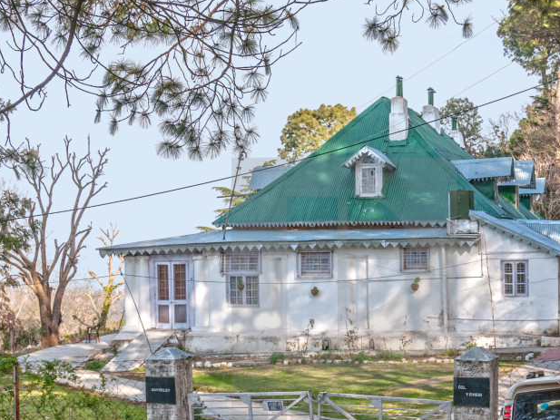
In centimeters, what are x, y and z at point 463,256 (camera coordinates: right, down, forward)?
(614, 154, 2650)

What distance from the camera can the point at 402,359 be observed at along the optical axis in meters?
25.0

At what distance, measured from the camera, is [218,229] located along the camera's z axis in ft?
102

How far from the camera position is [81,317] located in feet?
161

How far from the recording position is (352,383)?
20.5 metres

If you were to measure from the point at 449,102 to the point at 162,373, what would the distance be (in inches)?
2076

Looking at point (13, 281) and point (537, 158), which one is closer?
point (13, 281)

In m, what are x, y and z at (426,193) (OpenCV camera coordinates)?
(5.39, -0.60, 29.38)

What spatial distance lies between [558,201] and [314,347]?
2435cm

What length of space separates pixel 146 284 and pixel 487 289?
1171cm

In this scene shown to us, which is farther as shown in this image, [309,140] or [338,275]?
[309,140]

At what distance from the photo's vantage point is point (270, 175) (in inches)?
1358

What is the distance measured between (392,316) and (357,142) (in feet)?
28.1

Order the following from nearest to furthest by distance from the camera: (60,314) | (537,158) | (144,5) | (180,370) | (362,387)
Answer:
(144,5) → (180,370) → (362,387) → (60,314) → (537,158)

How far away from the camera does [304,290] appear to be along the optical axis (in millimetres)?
27159

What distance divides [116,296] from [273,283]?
15654 mm

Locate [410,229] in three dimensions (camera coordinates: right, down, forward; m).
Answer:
(4.53, 0.69, 27.61)

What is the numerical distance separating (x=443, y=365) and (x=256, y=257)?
7626 mm

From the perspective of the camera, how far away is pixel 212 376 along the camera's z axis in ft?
75.3

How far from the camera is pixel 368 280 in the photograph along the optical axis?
2691 centimetres

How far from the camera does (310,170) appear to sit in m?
31.7

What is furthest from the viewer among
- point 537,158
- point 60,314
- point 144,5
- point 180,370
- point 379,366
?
point 537,158

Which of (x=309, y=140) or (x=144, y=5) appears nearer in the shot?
(x=144, y=5)
